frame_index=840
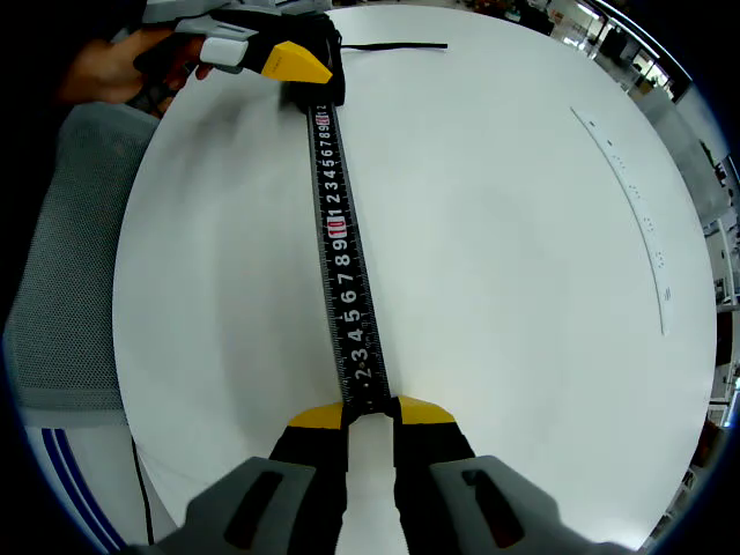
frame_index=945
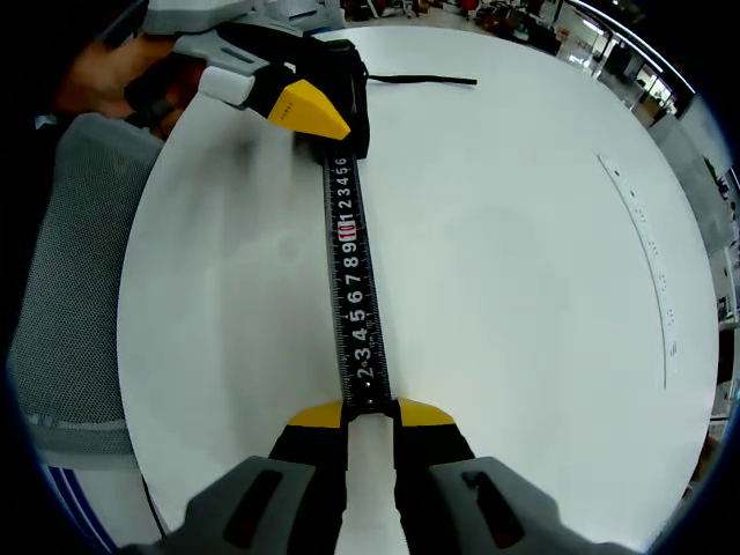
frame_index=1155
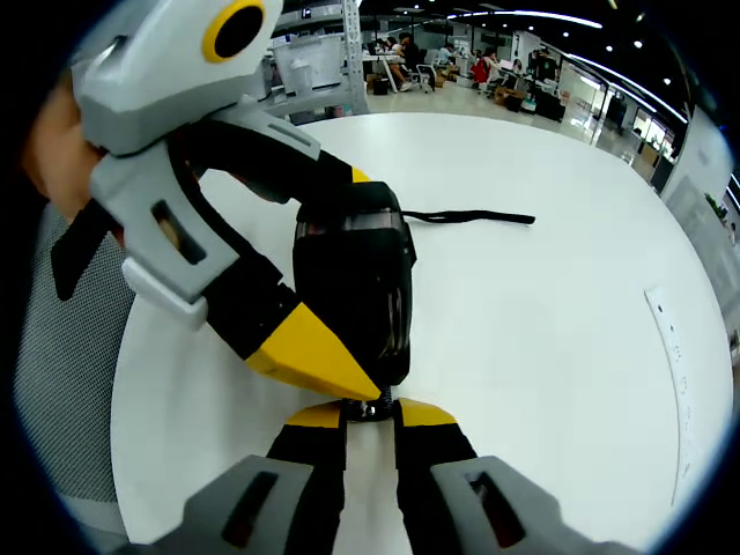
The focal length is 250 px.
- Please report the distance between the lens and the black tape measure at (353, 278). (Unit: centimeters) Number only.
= 8.0
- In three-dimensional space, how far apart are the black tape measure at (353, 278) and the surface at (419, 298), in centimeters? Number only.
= 8.5
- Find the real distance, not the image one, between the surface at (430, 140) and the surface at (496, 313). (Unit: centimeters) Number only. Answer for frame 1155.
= 27.3
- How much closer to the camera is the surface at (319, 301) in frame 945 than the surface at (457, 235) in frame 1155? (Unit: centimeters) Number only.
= 4.5
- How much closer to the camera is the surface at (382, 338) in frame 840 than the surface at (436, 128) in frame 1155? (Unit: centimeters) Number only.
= 19.7
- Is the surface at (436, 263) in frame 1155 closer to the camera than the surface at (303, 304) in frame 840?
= no
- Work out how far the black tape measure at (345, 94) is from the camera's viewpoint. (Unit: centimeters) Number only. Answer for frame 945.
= 11.3
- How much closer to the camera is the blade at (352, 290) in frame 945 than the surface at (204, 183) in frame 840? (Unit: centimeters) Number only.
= 3.7
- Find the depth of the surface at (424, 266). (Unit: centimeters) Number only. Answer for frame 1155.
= 17.0
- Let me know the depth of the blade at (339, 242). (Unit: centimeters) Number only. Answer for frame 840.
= 12.4
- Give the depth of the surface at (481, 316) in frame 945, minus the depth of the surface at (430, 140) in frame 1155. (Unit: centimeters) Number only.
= -16.5
